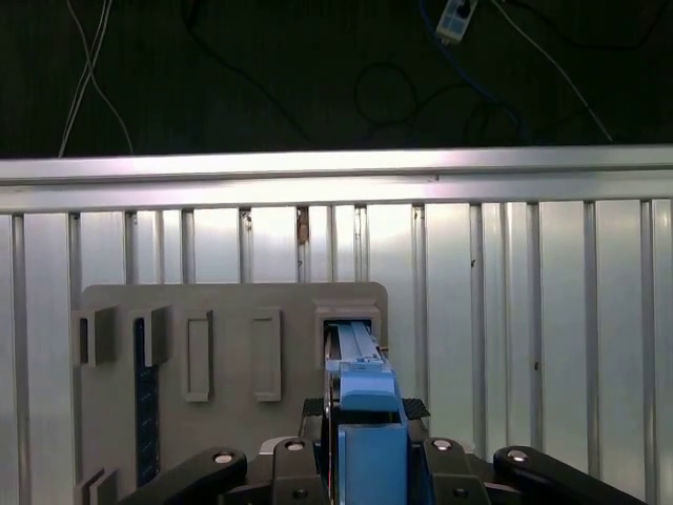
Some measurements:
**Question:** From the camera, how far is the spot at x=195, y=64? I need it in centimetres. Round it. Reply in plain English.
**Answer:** The depth of the spot at x=195, y=64 is 113 centimetres.

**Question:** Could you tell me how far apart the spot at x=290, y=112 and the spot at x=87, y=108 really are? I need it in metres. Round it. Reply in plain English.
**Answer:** The vector from the spot at x=290, y=112 to the spot at x=87, y=108 has a length of 0.56 metres.

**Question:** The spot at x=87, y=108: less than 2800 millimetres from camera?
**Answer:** yes

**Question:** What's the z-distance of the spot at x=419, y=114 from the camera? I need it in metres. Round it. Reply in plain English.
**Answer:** The range from the camera to the spot at x=419, y=114 is 1.12 metres.

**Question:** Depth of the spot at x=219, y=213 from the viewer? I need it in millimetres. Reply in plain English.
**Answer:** The spot at x=219, y=213 is at a depth of 289 millimetres.

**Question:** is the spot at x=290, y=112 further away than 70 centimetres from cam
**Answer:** yes

